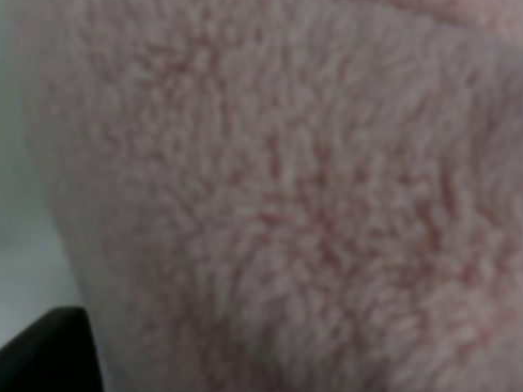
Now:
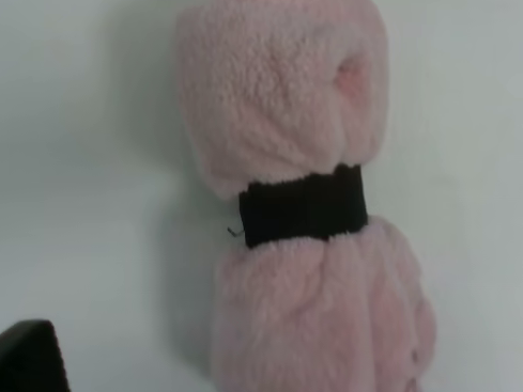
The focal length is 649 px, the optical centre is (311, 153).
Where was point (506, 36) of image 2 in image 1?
out of view
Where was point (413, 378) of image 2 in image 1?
out of view
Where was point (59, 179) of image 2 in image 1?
out of view
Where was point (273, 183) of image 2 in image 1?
out of view
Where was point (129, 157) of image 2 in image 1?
[1, 216]
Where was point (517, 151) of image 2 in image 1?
out of view
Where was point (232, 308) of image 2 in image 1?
out of view
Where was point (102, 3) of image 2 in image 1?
out of view
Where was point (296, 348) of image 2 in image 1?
out of view
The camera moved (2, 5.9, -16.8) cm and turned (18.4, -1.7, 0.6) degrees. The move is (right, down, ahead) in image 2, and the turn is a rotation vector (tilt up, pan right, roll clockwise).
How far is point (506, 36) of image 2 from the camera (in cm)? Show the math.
Same point in image 1: out of view, so can't triangulate
Estimated depth ~ 31.8 cm
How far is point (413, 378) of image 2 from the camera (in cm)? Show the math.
Same point in image 1: out of view, so can't triangulate
Estimated depth ~ 24.7 cm
